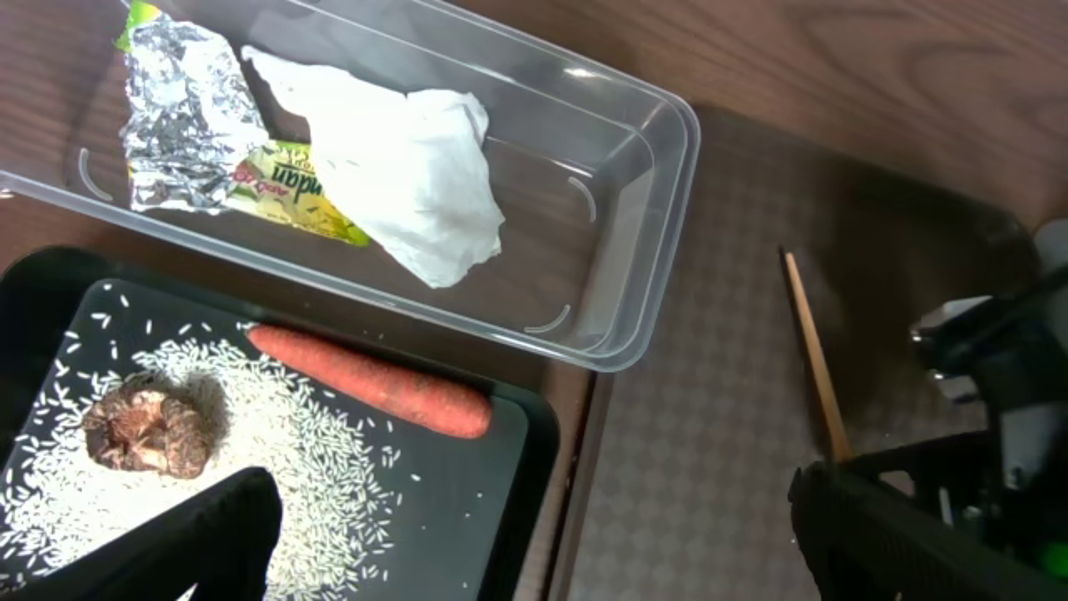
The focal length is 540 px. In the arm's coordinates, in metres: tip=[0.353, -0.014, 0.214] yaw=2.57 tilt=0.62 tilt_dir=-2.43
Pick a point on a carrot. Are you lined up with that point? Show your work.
Carrot: pixel (431, 401)
Where the gripper would land, going straight down: (461, 412)
Error right in the image ≈ -0.015 m
Error up in the image ≈ 0.006 m
Image right, in the arm's axes = (cos(yaw), sin(yaw)) = (cos(2.57), sin(2.57)) = (-0.841, 0.541)
Image up, in the arm's axes = (-sin(yaw), cos(yaw)) = (-0.541, -0.841)
Move = error right * image right + error up * image up = -0.015 * (-0.841, 0.541) + 0.006 * (-0.541, -0.841) = (0.009, -0.013) m
New position = tip + move = (0.353, -0.014) + (0.009, -0.013) = (0.362, -0.027) m
Length of the move = sqrt(0.009^2 + (-0.013)^2) = 0.016 m
Lined up (within 0.02 m)? 0.016 < 0.02, so yes
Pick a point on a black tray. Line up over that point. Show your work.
Black tray: pixel (484, 474)
Where the gripper would land, going straight down: (461, 412)
Error right in the image ≈ 0.017 m
Error up in the image ≈ -0.037 m
Image right, in the arm's axes = (cos(yaw), sin(yaw)) = (cos(2.57), sin(2.57)) = (-0.841, 0.541)
Image up, in the arm's axes = (-sin(yaw), cos(yaw)) = (-0.541, -0.841)
Move = error right * image right + error up * image up = 0.017 * (-0.841, 0.541) + (-0.037) * (-0.541, -0.841) = (0.006, 0.040) m
New position = tip + move = (0.353, -0.014) + (0.006, 0.040) = (0.359, 0.026) m
Length of the move = sqrt(0.006^2 + 0.040^2) = 0.040 m
Lined up before the move (within 0.02 m)? 0.040 >= 0.02, so no
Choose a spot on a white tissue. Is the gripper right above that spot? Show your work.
White tissue: pixel (397, 161)
Where the gripper would land, going straight down: (461, 412)
Error right in the image ≈ -0.038 m
Error up in the image ≈ 0.133 m
Image right, in the arm's axes = (cos(yaw), sin(yaw)) = (cos(2.57), sin(2.57)) = (-0.841, 0.541)
Image up, in the arm's axes = (-sin(yaw), cos(yaw)) = (-0.541, -0.841)
Move = error right * image right + error up * image up = -0.038 * (-0.841, 0.541) + 0.133 * (-0.541, -0.841) = (-0.040, -0.132) m
New position = tip + move = (0.353, -0.014) + (-0.040, -0.132) = (0.313, -0.146) m
Length of the move = sqrt((-0.040)^2 + (-0.132)^2) = 0.138 m
Lined up (within 0.02 m)? 0.138 >= 0.02, so no
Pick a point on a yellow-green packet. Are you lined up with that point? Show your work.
Yellow-green packet: pixel (276, 192)
Where the gripper would land, going straight down: (461, 412)
Error right in the image ≈ -0.102 m
Error up in the image ≈ 0.115 m
Image right, in the arm's axes = (cos(yaw), sin(yaw)) = (cos(2.57), sin(2.57)) = (-0.841, 0.541)
Image up, in the arm's axes = (-sin(yaw), cos(yaw)) = (-0.541, -0.841)
Move = error right * image right + error up * image up = -0.102 * (-0.841, 0.541) + 0.115 * (-0.541, -0.841) = (0.024, -0.152) m
New position = tip + move = (0.353, -0.014) + (0.024, -0.152) = (0.377, -0.166) m
Length of the move = sqrt(0.024^2 + (-0.152)^2) = 0.154 m
Lined up (within 0.02 m)? 0.154 >= 0.02, so no
